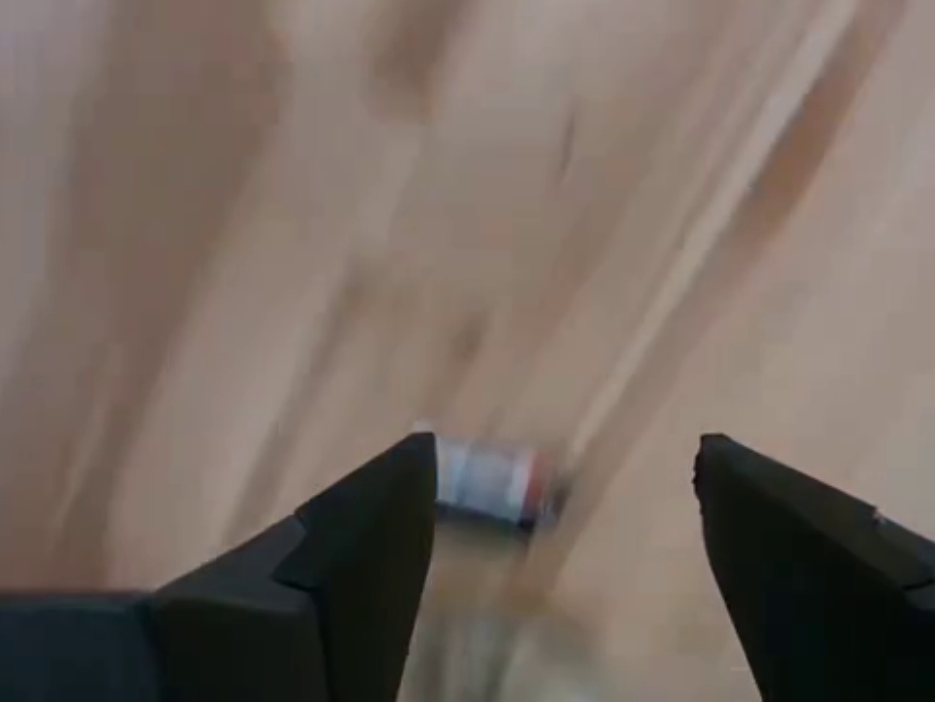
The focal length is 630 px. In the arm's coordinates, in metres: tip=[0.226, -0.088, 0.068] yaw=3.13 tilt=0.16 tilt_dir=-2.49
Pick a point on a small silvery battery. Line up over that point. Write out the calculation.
Small silvery battery: pixel (484, 480)
Where the gripper would land: (512, 344)
Gap right in the image ≈ -0.009 m
Gap up in the image ≈ -0.047 m
Image right, in the arm's axes = (cos(yaw), sin(yaw)) = (cos(3.13), sin(3.13)) = (-1.000, 0.012)
Image up, in the arm's axes = (-sin(yaw), cos(yaw)) = (-0.012, -1.000)
Move = gap right · image right + gap up · image up = -0.009 · (-1.000, 0.012) + (-0.047) · (-0.012, -1.000) = (0.010, 0.047) m
Goal = tip + move = (0.226, -0.088) + (0.010, 0.047) = (0.236, -0.041) m
Length of the move = √(0.010² + 0.047²) = 0.048 m
Lined up before the move (within 0.02 m)? 0.048 ≥ 0.02, so no
